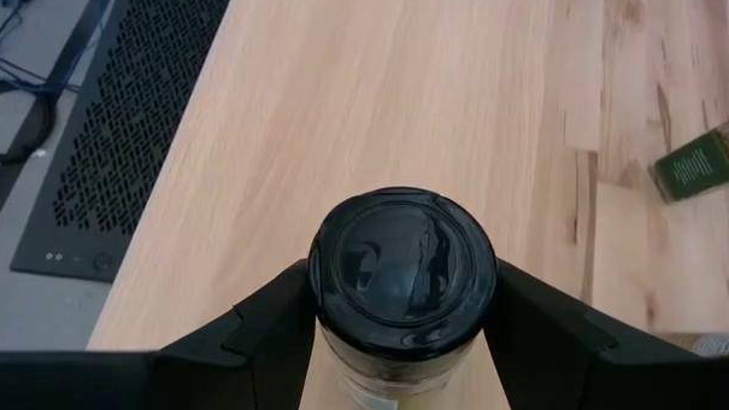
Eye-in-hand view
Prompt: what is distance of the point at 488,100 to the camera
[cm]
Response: 22.2

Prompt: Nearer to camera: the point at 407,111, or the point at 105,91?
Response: point at 407,111

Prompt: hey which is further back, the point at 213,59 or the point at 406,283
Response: point at 213,59

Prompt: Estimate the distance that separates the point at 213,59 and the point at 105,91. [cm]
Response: 49.7

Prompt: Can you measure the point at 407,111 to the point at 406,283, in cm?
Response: 15.3

